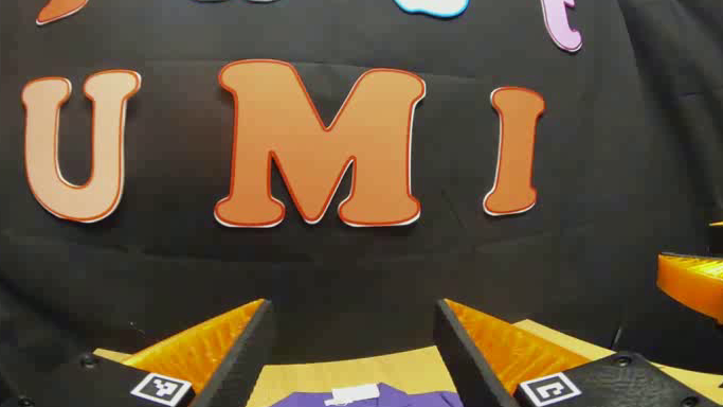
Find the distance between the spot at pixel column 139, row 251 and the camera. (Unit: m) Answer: 0.568 m, roughly.
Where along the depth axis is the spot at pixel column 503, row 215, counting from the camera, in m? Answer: About 0.713 m.
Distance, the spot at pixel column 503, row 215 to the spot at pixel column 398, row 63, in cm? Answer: Roughly 43.6 cm in a straight line.
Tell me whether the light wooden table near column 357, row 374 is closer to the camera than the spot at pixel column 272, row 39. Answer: No
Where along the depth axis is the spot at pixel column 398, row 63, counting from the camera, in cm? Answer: Depth: 60.4 cm.
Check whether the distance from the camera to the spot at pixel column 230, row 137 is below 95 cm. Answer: Yes
